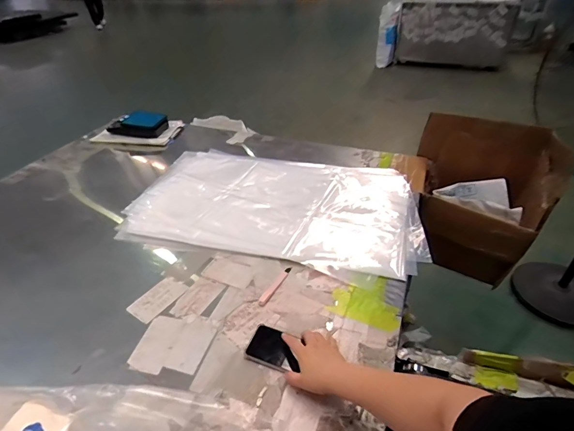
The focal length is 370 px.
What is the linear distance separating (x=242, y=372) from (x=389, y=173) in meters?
0.790

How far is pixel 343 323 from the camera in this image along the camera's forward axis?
779 millimetres

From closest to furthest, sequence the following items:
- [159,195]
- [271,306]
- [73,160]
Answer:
[271,306]
[159,195]
[73,160]

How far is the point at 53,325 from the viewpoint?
826mm

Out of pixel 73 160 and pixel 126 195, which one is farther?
pixel 126 195

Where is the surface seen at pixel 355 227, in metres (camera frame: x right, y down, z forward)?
(0.188, 0.034, 1.006)

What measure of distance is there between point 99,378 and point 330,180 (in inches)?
32.61

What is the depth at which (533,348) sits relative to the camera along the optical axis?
1609mm

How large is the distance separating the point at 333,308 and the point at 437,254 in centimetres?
62.0

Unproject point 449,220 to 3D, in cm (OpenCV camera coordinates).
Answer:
(52.7, 1.5, 118.8)

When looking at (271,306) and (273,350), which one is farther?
(271,306)

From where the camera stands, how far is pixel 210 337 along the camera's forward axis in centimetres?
76.4

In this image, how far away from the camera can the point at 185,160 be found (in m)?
1.355

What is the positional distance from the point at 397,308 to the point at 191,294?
46.9 cm

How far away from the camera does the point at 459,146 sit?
133.9 centimetres

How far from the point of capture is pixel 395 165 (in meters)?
1.315

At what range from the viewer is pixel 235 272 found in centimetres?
93.0

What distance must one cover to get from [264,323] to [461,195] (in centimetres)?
88.1

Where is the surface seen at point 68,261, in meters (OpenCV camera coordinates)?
(-0.553, 0.116, 0.932)

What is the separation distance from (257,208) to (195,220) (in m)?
0.181

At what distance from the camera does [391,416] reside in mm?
506

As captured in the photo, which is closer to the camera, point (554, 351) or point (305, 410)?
point (305, 410)

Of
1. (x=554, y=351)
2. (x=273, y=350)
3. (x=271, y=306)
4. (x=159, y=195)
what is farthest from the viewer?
(x=554, y=351)
